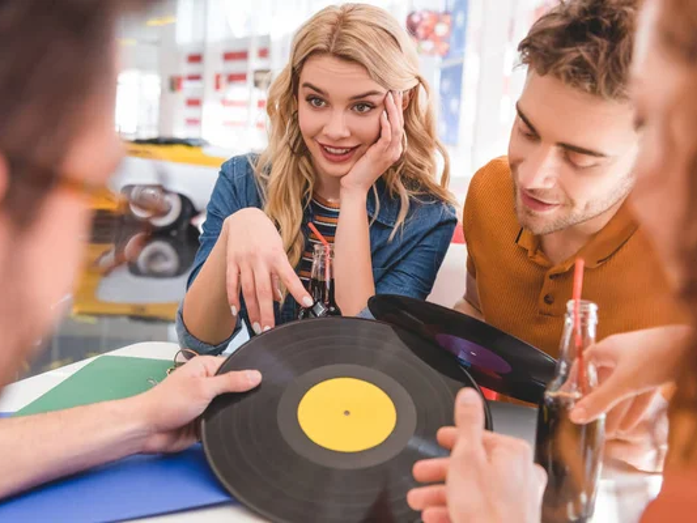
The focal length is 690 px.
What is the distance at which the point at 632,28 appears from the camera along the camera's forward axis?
911 millimetres

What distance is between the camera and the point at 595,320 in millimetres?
696

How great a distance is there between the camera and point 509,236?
132cm

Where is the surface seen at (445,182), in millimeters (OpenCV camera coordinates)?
(232, -190, 1653)

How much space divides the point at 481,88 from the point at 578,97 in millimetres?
1913

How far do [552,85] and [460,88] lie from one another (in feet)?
6.38

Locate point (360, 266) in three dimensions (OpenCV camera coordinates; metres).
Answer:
(0.02, 0.01, 1.40)

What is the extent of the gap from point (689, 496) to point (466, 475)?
167 millimetres

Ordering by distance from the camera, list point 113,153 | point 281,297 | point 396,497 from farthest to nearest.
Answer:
point 281,297
point 396,497
point 113,153

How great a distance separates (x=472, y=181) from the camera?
4.78 ft

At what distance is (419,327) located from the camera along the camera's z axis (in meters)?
0.80

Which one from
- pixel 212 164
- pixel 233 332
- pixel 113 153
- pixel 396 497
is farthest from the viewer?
pixel 212 164

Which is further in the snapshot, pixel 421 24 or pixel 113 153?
pixel 421 24

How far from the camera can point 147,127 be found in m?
0.46

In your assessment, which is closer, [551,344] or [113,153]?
[113,153]

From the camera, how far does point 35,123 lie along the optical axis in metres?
0.30

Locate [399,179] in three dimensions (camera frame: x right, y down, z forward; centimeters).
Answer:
(12, -19, 158)

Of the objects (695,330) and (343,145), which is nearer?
(695,330)

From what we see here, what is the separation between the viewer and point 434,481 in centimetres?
64

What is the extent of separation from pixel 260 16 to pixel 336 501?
314cm

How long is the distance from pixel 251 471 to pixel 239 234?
0.54m

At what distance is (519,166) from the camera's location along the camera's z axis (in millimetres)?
1079

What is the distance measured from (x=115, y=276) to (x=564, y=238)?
4.66 feet
